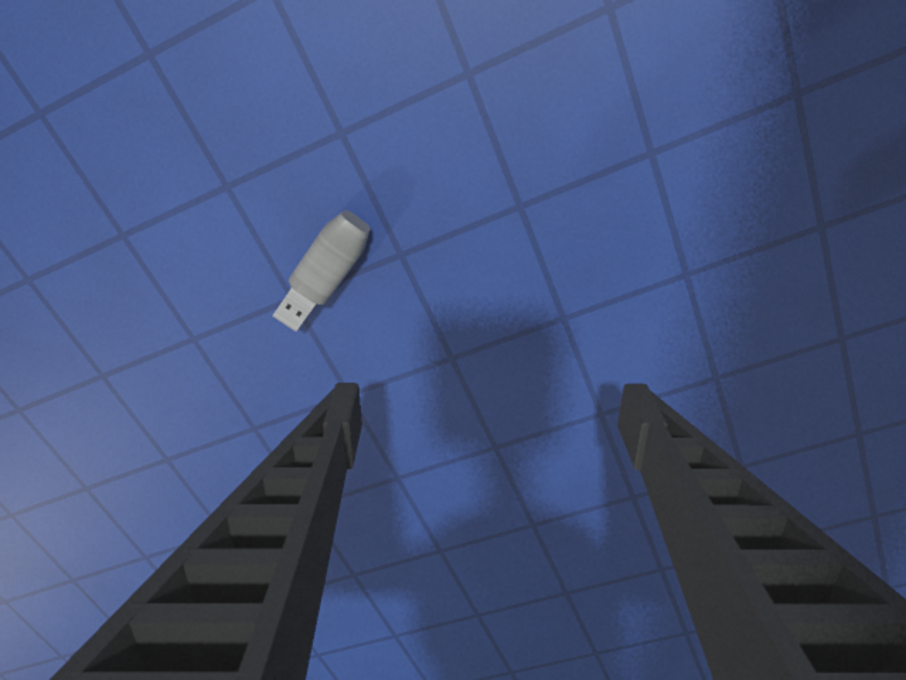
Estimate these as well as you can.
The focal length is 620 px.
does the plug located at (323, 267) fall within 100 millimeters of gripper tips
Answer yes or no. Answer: yes
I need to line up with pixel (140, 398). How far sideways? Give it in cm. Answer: From here, 11.3 centimeters to the left.
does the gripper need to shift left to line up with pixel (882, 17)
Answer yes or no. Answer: no
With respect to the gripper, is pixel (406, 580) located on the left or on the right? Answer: Pixel (406, 580)? left.
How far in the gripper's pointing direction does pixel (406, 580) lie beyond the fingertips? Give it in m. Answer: Approximately 0.036 meters.
